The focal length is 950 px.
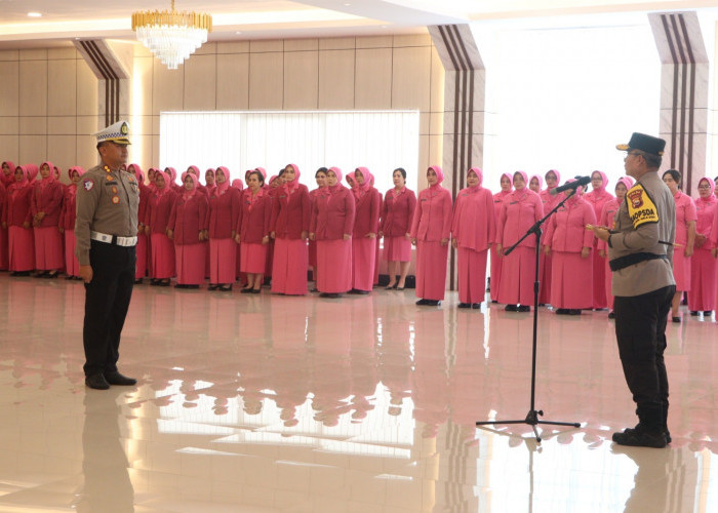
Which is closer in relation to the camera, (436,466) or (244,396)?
(436,466)

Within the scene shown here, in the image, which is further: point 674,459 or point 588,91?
point 588,91

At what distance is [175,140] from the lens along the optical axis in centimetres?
1639

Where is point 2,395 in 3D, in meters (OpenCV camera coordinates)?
(-2.27, 0.88, 6.08)

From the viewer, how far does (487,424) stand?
552 centimetres

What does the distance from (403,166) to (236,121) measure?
10.3 ft

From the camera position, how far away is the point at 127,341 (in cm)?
835

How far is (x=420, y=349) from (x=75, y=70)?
11260 mm

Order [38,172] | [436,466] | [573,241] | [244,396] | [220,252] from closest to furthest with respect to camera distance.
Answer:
[436,466] < [244,396] < [573,241] < [220,252] < [38,172]

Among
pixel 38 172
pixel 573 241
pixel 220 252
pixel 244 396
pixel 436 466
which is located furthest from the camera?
pixel 38 172

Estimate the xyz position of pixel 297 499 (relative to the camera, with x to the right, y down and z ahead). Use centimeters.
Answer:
(-26, 105, 412)

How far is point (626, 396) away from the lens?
6.36 metres

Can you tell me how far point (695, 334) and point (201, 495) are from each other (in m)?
6.60

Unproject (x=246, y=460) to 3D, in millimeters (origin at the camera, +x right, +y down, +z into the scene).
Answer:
(-552, 1000, 4691)

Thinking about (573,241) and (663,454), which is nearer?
(663,454)

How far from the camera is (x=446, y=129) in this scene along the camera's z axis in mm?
13883

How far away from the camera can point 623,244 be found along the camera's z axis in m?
5.09

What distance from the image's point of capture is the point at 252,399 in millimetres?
6078

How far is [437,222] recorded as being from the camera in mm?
11820

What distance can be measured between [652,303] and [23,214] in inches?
486

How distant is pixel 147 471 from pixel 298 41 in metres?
11.6

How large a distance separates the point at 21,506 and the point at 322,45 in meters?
11.9

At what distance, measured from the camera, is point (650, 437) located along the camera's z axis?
5.06 metres
